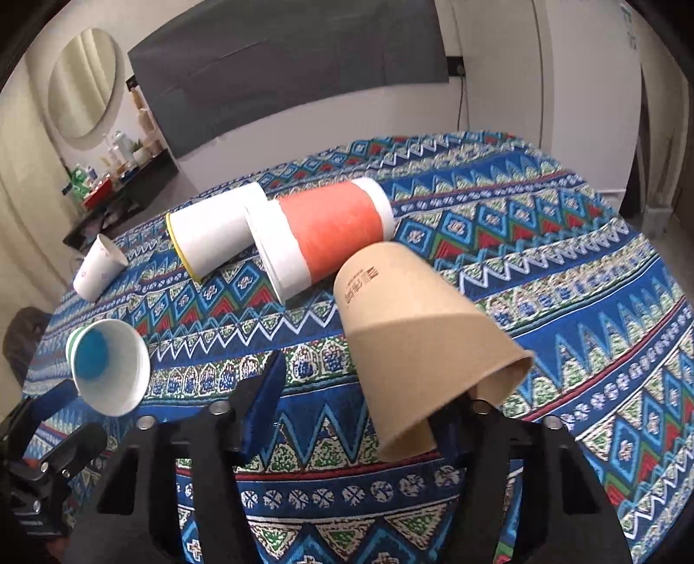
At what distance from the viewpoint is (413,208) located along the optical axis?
9.09 inches

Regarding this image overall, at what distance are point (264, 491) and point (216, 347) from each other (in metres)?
0.108

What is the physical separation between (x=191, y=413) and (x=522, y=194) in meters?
0.343

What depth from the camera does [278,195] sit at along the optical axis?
0.312m

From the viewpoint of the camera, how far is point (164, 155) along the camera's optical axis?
0.843m

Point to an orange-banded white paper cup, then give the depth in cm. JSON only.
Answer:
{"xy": [321, 234], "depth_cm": 15.5}

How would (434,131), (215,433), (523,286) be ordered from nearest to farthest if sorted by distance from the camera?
(215,433)
(523,286)
(434,131)

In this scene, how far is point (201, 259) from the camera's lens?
200 mm

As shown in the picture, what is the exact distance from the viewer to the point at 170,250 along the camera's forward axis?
0.981 ft

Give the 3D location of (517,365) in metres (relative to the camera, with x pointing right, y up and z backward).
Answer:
(0.070, -0.032, -0.090)

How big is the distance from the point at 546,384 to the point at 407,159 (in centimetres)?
28.2

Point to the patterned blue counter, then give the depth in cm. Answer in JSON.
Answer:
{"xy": [564, 269], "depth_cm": 15.0}

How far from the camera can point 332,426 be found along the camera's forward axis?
12.7 centimetres

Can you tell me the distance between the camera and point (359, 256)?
12.8 cm

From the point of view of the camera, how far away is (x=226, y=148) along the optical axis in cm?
89.6

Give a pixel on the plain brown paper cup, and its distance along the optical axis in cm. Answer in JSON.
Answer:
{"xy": [416, 342], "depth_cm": 8.3}

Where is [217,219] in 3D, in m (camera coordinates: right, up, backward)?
(-0.107, 0.058, -0.201)

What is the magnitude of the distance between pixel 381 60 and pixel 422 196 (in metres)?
0.844

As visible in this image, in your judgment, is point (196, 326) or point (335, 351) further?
point (196, 326)

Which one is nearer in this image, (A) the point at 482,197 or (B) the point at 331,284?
(B) the point at 331,284
